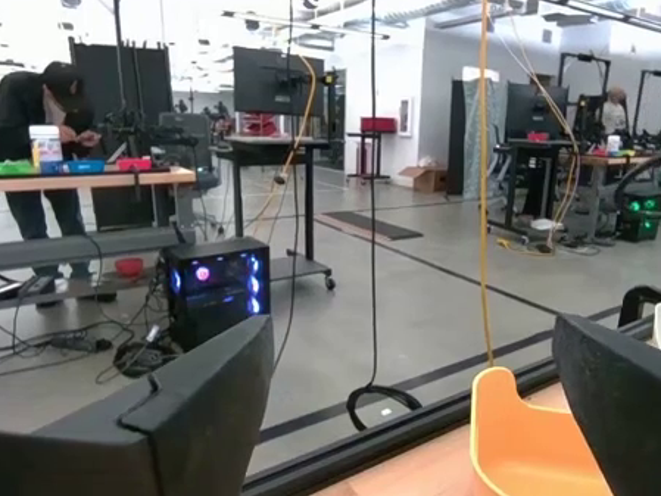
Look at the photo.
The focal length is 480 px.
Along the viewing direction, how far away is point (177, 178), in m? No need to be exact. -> 1.7 meters.
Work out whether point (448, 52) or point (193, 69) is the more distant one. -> Point (448, 52).
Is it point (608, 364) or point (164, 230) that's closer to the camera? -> Point (608, 364).
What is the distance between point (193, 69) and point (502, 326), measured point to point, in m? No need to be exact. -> 3.4 meters.
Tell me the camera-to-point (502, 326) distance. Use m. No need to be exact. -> 2.3 meters.
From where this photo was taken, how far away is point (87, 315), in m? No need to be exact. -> 2.6 meters.
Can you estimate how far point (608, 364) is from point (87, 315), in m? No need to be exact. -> 2.8 meters.
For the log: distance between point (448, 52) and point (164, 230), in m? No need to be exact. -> 3.9 meters.
